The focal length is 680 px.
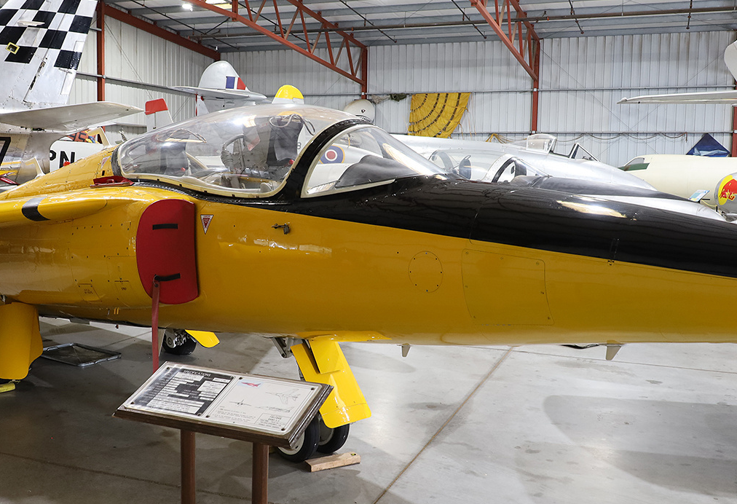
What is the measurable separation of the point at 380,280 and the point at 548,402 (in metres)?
2.69

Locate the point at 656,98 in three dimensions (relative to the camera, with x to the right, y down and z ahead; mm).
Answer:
(2934, -1564, 7052)

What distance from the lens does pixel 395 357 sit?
6795 mm

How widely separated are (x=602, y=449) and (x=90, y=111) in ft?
23.0

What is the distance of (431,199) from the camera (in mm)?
3234

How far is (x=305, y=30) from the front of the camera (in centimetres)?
2185

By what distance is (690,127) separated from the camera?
24.5m

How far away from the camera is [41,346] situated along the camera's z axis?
5069 mm

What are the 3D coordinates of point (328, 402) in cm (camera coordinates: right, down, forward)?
(-22, 84, 377)

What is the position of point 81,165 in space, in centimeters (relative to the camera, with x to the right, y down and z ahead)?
(-203, -61, 475)

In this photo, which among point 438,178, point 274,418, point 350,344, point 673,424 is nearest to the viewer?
point 274,418

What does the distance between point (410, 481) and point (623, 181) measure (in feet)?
18.1

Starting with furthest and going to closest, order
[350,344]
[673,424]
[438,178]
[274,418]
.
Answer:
[350,344] → [673,424] → [438,178] → [274,418]

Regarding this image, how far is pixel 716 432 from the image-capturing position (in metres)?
4.76

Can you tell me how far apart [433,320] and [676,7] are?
2214 centimetres

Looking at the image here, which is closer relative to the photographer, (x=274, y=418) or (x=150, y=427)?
(x=274, y=418)

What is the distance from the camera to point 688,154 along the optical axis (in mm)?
23420

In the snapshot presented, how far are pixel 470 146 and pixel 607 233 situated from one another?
5.99m

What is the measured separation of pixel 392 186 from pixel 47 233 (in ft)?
7.84

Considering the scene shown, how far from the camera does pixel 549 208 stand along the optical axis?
2.98 m

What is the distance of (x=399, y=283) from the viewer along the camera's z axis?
127 inches

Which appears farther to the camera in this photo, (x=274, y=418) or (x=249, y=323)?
(x=249, y=323)
